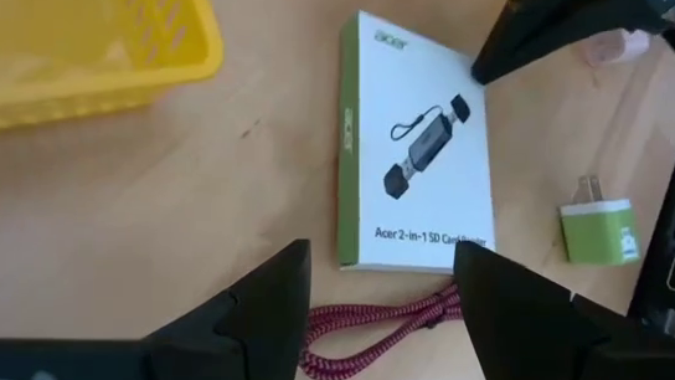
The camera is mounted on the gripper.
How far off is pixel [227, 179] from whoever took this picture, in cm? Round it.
About 16 cm.
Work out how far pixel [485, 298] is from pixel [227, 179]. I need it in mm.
About 107 mm.
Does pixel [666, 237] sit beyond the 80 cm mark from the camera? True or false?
False
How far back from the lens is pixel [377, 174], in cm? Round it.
About 17 cm from the camera.
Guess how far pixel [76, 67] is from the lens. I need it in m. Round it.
Looks like 0.14 m.
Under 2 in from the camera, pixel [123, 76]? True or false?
False
